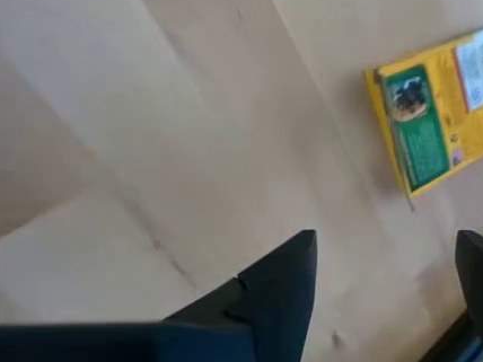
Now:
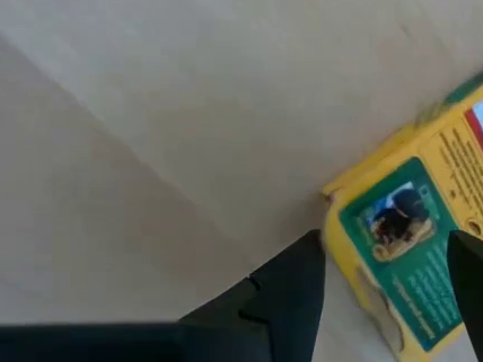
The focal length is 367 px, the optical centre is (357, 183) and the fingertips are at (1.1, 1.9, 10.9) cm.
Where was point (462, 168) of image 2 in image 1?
[445, 81]
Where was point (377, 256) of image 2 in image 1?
[394, 115]
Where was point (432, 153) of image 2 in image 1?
[431, 65]
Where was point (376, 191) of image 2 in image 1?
[399, 75]
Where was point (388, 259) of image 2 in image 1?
[399, 120]
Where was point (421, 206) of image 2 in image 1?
[421, 95]
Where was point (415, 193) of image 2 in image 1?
[420, 85]
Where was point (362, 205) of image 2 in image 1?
[391, 81]
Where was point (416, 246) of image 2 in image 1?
[415, 118]
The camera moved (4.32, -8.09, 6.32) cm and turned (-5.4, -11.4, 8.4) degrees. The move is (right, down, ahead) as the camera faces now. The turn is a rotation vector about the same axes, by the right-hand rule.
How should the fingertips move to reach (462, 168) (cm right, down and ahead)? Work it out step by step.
Same point in image 1: (445, 81)
Lens distortion: small
Without the rotation = (445, 81) rotated by (5.4, 11.4, -8.4) degrees = (511, 15)
Shift in y = 15 − 168 = -153 px
Pixels from centre = 15 − 183 = -168 px
Depth = (focal length × move down − pixels from centre × move ahead) / shift = (367 × (-8.09) − (-168) × 6.32) / (-153) = (-2969.03 − (-1061.76)) / (-153) = -1907.27 / (-153) = 12.5 cm
Right of the camera = (x − centre x) × depth / focal length = (462 − 357) × 12.5 / 367 = 3.6 cm
Down from the camera = (y − centre y) × depth / focal length = (168 − 183) × 12.5 / 367 = -0.5 cm
Offset = (right, down, depth) − fingertips = (3.6, -0.5, 12.5) − (1.1, 1.9, 10.9) = (2.5, -2.4, 1.6) cm
Would the fingertips close on that exact spot? no
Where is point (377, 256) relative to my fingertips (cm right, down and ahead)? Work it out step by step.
Same point in image 1: (394, 115)
Lens distortion: small
Without the rotation = (394, 115) rotated by (5.4, 11.4, -8.4) degrees = (458, 64)
Shift in y = 64 − 256 = -192 px
Pixels from centre = 64 − 183 = -119 px
Depth = (focal length × move down − pixels from centre × move ahead) / shift = (367 × (-8.09) − (-119) × 6.32) / (-192) = (-2969.03 − (-752.08)) / (-192) = -2216.95 / (-192) = 11.5 cm
Right of the camera = (x − centre x) × depth / focal length = (377 − 357) × 11.5 / 367 = 0.6 cm
Down from the camera = (y − centre y) × depth / focal length = (256 − 183) × 11.5 / 367 = 2.3 cm
Offset = (right, down, depth) − fingertips = (0.6, 2.3, 11.5) − (1.1, 1.9, 10.9) = (-0.5, 0.4, 0.6) cm
Would the fingertips close on that exact spot? yes
